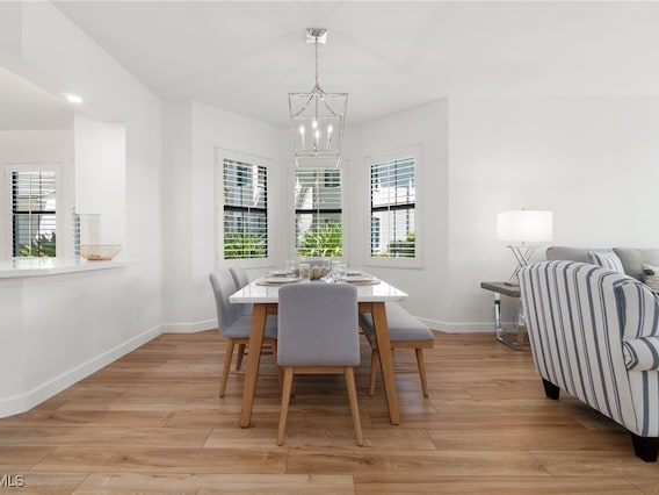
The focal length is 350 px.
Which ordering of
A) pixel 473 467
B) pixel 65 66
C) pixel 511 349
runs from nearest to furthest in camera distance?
pixel 473 467 → pixel 65 66 → pixel 511 349

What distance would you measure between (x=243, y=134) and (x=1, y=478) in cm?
390

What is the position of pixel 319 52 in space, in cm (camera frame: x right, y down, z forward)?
(-9, -166, 299)

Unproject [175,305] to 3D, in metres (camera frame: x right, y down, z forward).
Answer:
(-1.78, 0.66, 3.99)

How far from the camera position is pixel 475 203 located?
406 cm

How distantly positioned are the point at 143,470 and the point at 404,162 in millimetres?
3999

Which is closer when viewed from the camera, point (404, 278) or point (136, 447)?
point (136, 447)

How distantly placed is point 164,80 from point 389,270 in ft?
10.9

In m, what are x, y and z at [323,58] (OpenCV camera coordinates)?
(-0.06, -1.66, 3.09)

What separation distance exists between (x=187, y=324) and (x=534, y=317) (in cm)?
344

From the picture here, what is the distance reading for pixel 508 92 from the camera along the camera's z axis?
3.91m

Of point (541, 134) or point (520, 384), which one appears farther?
point (541, 134)

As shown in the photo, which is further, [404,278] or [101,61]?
[404,278]

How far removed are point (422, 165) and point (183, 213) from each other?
288 cm

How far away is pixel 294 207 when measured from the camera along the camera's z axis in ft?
16.1

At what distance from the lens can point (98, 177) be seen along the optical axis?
10.6ft

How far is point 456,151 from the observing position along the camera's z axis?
4035mm

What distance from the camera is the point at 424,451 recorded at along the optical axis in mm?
1777

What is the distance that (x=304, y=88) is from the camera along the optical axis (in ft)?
12.1

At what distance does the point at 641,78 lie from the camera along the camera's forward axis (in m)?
3.66

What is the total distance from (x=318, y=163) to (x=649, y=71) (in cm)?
355

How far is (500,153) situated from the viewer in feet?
13.3

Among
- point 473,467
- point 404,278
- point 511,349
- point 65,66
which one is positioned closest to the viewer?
point 473,467
